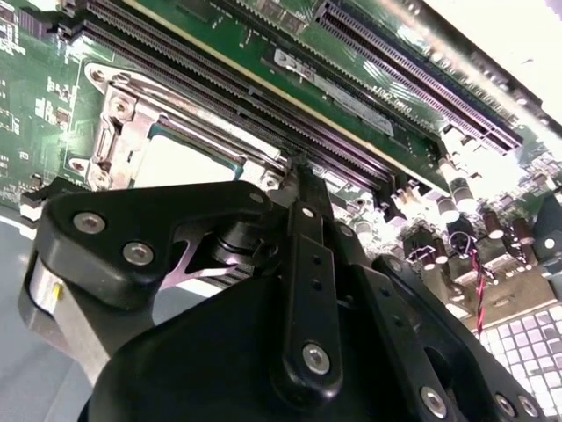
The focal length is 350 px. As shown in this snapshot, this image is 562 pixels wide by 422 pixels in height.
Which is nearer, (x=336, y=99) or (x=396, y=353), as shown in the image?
(x=396, y=353)

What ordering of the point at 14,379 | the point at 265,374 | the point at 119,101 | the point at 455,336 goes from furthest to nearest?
1. the point at 14,379
2. the point at 119,101
3. the point at 455,336
4. the point at 265,374

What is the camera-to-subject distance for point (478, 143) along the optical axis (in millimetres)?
139

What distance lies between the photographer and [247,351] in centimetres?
6.8

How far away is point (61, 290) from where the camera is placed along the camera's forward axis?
74 millimetres

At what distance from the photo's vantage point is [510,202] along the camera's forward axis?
162 millimetres

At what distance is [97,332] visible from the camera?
67 millimetres

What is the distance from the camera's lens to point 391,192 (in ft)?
0.494

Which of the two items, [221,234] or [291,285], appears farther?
[221,234]

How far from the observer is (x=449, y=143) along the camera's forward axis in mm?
144

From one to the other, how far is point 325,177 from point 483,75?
0.240ft

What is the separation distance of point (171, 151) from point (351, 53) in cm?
8.3

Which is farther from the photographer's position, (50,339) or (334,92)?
(334,92)

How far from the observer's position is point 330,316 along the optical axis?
0.076 meters

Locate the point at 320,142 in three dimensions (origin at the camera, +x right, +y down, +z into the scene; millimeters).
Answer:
(17, -28, 147)

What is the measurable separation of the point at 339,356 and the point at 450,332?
0.048 metres

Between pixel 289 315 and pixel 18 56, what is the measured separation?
0.145 m

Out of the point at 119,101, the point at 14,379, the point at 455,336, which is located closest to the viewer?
the point at 455,336

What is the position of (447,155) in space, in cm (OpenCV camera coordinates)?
(6.5, -2.1, 13.4)

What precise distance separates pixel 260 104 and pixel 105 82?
0.202 feet

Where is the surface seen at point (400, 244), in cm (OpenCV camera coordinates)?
(6.7, 2.0, 19.3)

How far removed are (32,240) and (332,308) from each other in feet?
0.659

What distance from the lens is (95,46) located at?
0.128 m
